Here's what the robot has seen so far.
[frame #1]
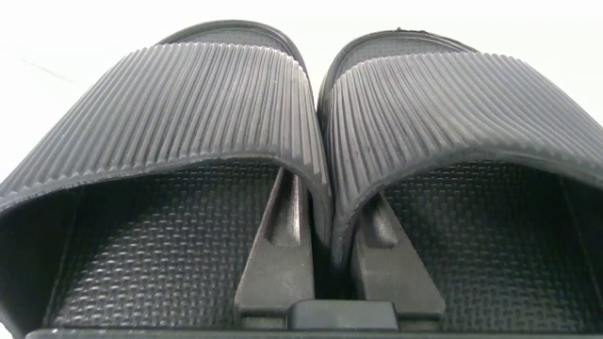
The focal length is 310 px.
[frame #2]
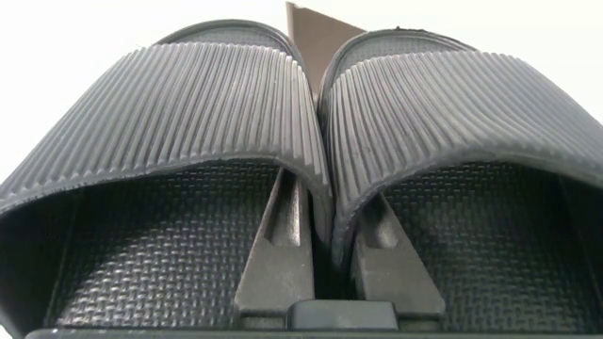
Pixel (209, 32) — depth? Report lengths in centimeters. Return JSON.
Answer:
{"answer_cm": 14.5}
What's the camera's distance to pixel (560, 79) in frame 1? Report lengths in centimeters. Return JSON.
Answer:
{"answer_cm": 24.8}
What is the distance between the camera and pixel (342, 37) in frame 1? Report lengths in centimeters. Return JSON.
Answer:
{"answer_cm": 26.8}
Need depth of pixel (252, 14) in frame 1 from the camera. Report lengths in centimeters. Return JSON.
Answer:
{"answer_cm": 28.7}
